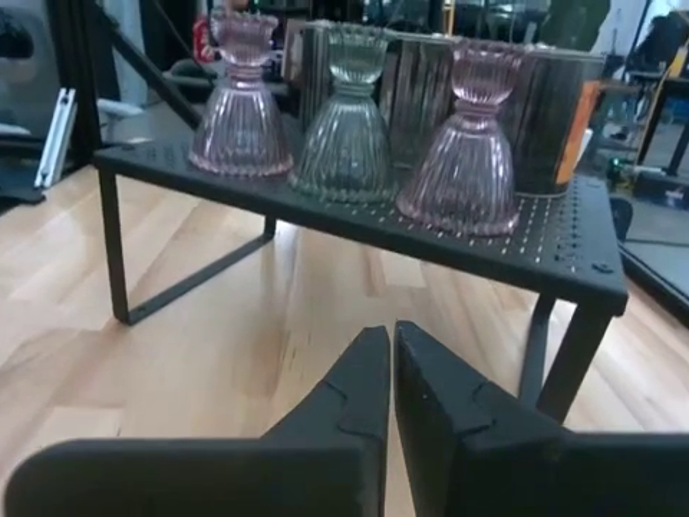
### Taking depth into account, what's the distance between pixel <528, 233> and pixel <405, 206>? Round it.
around 3 inches

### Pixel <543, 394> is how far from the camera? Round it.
around 9 inches

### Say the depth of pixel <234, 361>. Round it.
around 14 inches

